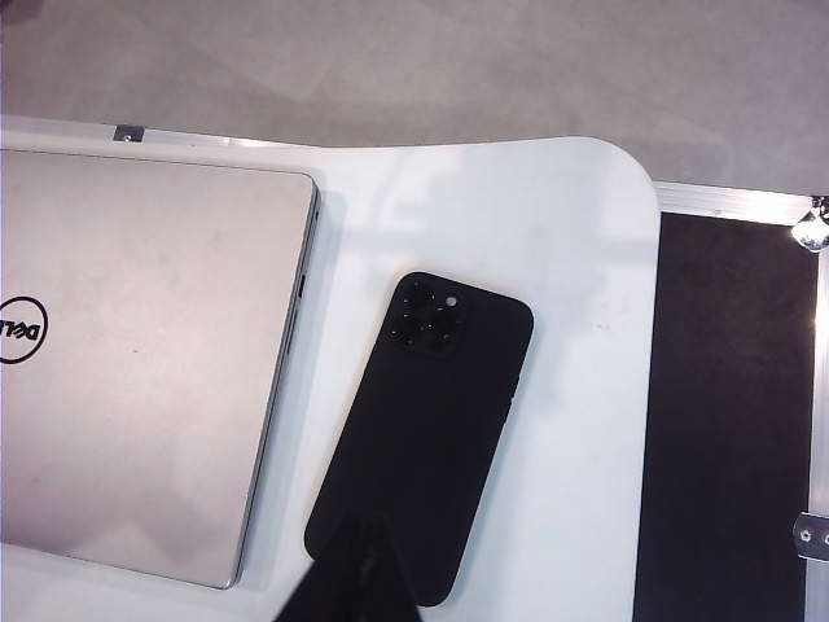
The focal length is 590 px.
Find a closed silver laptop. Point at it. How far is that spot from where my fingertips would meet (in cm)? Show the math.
Where the fingertips would meet: pixel (367, 538), depth ≈ 9.6 cm
Closed silver laptop: pixel (144, 363), depth ≈ 32.9 cm
Forward = object depth - fingertip depth = 32.9 - 9.6 = 23.3 cm
Right of the fingertips ≈ -14.5 cm
Down from the fingertips ≈ -0.7 cm
Straight-line distance = √(forward² + right² + down²) = √(23.3² + (-14.5)² + (-0.7)²) = 27.5 cm
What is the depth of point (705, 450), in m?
0.441
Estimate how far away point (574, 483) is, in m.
0.300
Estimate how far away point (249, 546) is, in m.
0.313
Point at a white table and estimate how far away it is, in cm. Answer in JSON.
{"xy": [570, 258], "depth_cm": 33.0}
